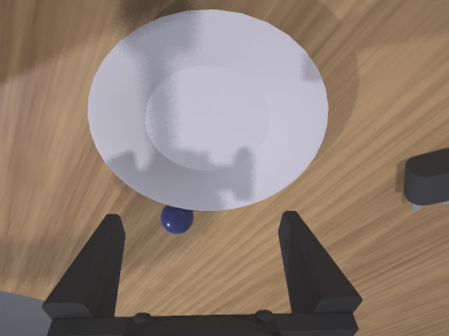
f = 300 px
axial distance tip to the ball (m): 0.068
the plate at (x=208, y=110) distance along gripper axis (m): 0.086
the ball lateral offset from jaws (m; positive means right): -0.020
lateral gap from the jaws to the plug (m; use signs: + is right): +0.162
